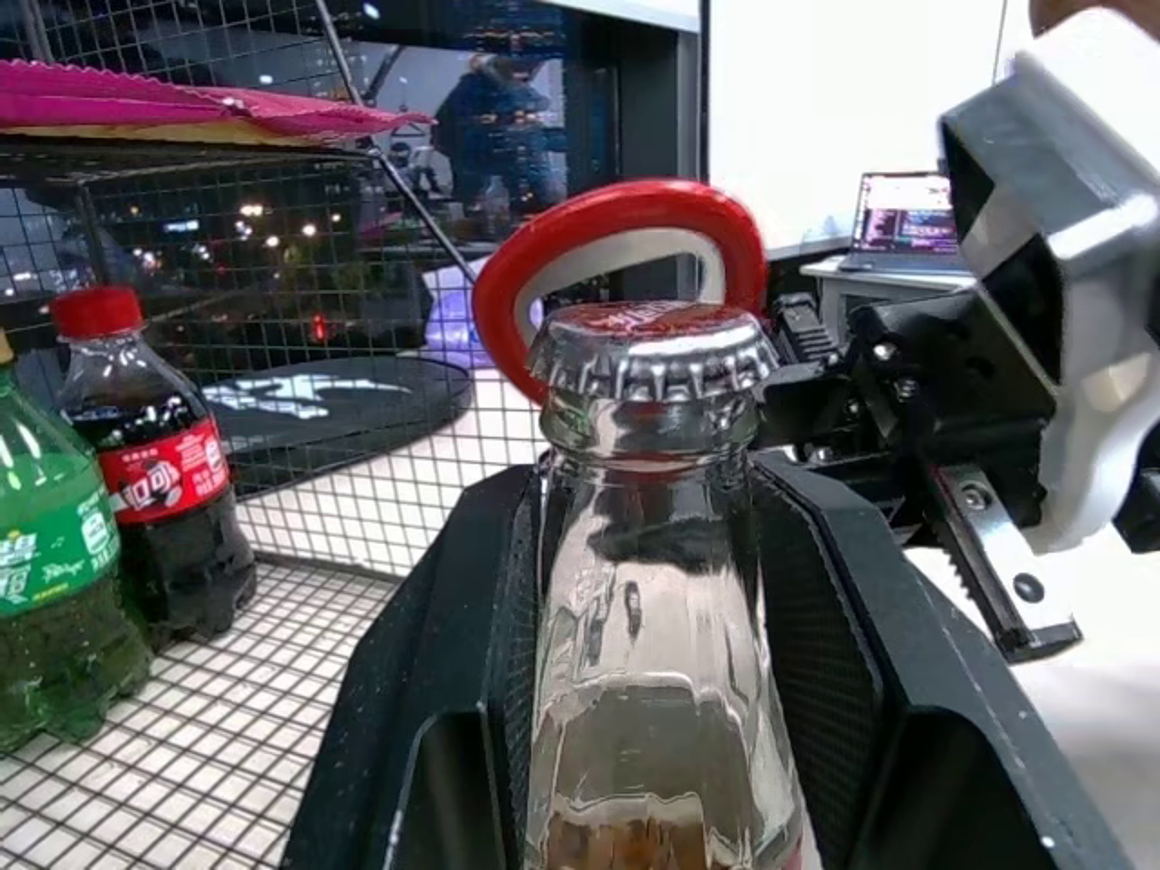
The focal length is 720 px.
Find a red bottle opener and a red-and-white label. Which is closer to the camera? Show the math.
Red bottle opener: at (622, 225), depth ≈ 9.5 cm
Red-and-white label: at (164, 479), depth ≈ 29.1 cm
Comparison: 9.5 < 29.1
Closer: red bottle opener
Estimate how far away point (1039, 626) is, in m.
0.125
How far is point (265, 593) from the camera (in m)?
0.363
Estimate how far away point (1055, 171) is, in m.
0.113
